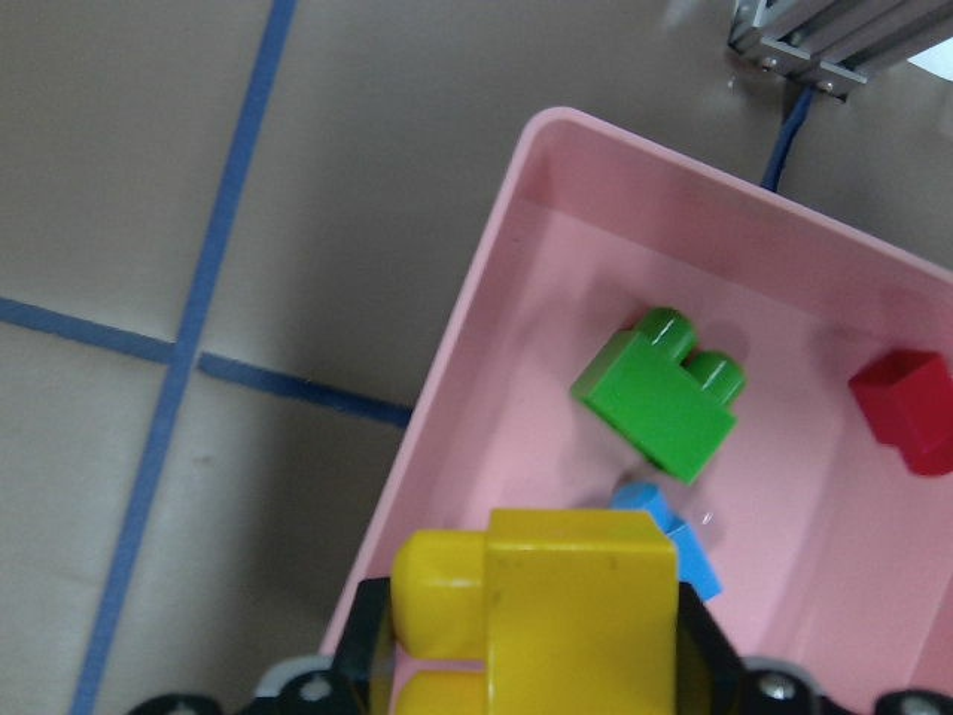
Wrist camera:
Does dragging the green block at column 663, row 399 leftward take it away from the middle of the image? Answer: No
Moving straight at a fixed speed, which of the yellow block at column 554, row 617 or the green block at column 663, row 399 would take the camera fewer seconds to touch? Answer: The yellow block
